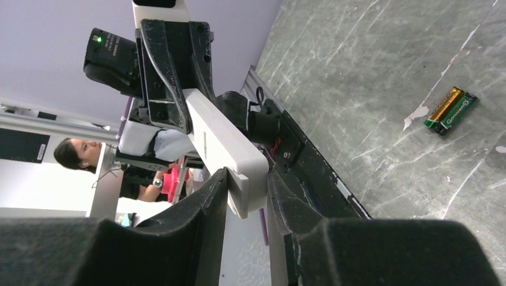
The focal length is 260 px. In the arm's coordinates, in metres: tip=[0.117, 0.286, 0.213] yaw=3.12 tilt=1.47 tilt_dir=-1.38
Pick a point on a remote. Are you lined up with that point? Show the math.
Remote: pixel (224, 140)
Spot straight below the gripper: (456, 208)
Error right in the picture ≈ -0.001 m
Error up in the picture ≈ 0.019 m
Picture right, in the arm's axes = (cos(yaw), sin(yaw)) = (cos(3.12), sin(3.12)) = (-1.000, 0.022)
Picture up, in the arm's axes = (-sin(yaw), cos(yaw)) = (-0.022, -1.000)
Move = error right * picture right + error up * picture up = -0.001 * (-1.000, 0.022) + 0.019 * (-0.022, -1.000) = (0.001, -0.019) m
New position = tip + move = (0.117, 0.286) + (0.001, -0.019) = (0.118, 0.267) m
Distance to move = sqrt(0.001^2 + (-0.019)^2) = 0.019 m
Lined up (within 0.02 m)? 0.019 < 0.02, so yes
